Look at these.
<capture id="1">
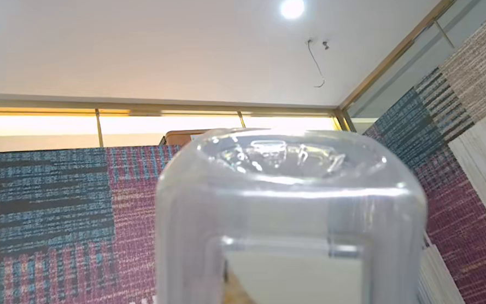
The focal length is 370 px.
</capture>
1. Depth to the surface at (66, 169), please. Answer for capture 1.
about 21.9 inches
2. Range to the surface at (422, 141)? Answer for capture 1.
about 28.4 inches
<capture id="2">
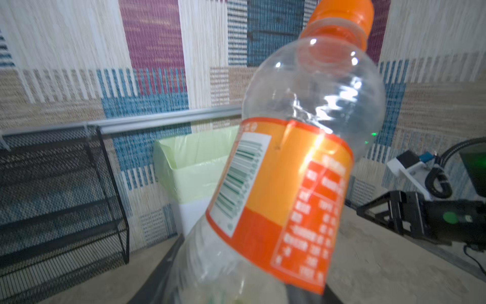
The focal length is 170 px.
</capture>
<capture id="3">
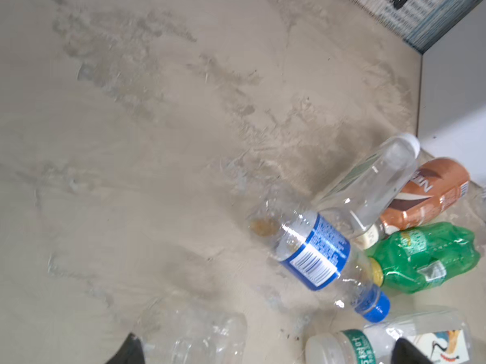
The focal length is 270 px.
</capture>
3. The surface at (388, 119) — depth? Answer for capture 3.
about 15.2 inches
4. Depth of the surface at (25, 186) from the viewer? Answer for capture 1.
about 20.6 inches
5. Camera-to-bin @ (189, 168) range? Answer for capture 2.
about 12.6 inches
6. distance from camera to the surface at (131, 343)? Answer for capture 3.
about 3.5 inches
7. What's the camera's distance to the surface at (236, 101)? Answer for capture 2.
about 23.4 inches
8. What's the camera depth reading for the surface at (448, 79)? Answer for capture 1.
about 25.9 inches
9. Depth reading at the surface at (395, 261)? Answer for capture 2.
about 18.4 inches
